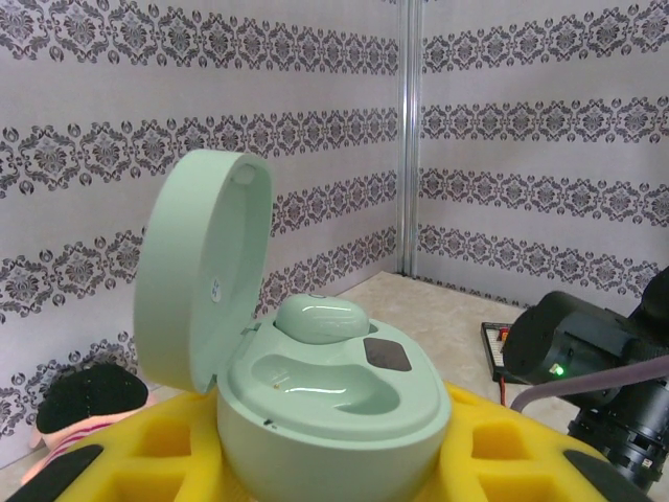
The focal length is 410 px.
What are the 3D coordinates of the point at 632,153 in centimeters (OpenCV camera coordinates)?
(50.4, -16.7, 67.0)

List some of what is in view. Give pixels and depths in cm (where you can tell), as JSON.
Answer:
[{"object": "lid", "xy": [203, 272]}, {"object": "seated bud", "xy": [319, 317], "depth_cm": 8.9}]

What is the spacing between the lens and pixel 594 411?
303mm

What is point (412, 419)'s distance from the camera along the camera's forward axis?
6.3 cm

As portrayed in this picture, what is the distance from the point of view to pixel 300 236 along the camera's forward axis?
2.516ft

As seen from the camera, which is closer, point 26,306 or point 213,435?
point 213,435

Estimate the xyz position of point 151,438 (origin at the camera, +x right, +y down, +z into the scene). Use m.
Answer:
(-0.031, 0.033, 0.072)

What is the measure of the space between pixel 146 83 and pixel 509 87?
0.63 meters

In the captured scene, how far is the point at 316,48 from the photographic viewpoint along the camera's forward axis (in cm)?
70.6

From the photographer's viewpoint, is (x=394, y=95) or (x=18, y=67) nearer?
(x=18, y=67)

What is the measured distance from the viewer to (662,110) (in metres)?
0.63

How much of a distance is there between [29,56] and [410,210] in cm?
75.8

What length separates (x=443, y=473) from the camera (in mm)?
63

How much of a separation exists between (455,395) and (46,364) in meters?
0.56

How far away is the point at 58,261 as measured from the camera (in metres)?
0.48

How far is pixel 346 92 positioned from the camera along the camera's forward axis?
0.78 metres

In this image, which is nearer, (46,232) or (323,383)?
(323,383)

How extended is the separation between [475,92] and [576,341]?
0.67 metres
